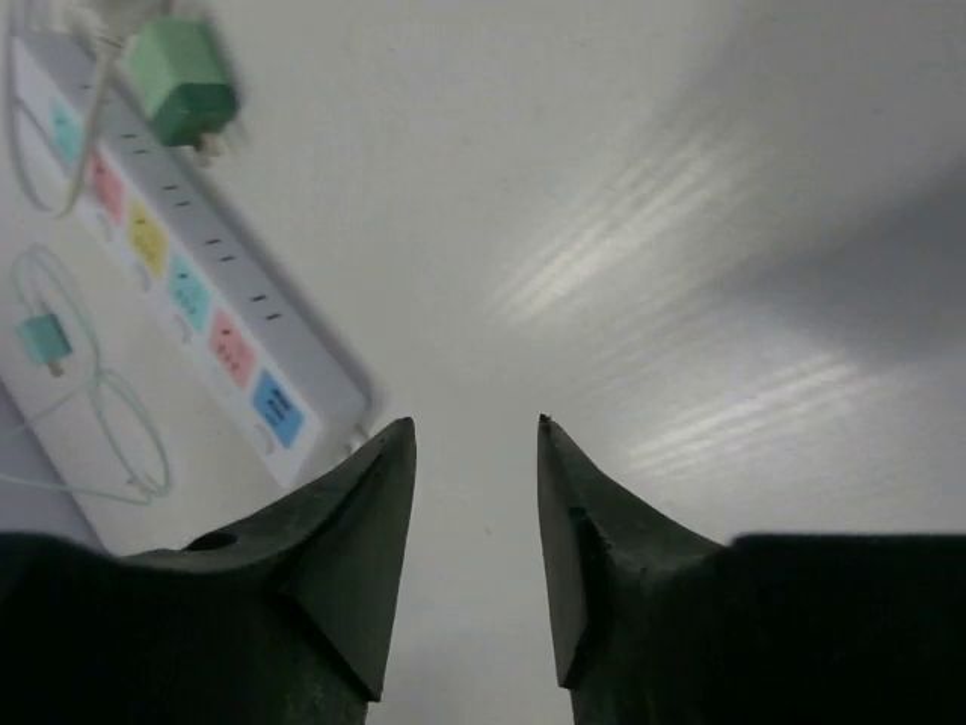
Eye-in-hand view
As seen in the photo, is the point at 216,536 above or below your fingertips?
Below.
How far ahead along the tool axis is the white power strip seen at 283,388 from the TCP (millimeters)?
95 mm.
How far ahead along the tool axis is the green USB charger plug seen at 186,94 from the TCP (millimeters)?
182 mm.
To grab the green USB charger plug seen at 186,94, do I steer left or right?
Left.
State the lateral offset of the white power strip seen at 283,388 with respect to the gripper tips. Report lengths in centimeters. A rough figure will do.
Left by 10 cm.
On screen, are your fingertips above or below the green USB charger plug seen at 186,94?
Below.
